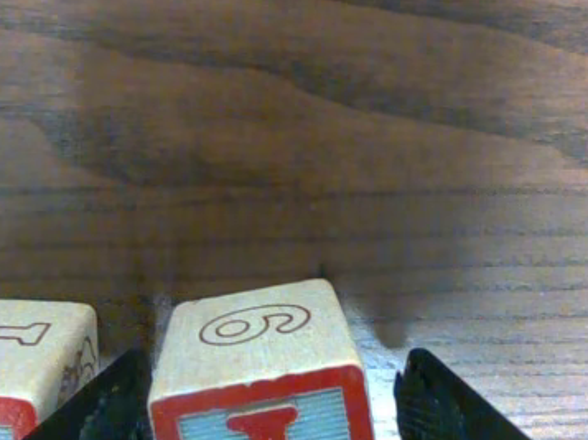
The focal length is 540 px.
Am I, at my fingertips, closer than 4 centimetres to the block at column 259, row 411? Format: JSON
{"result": true}
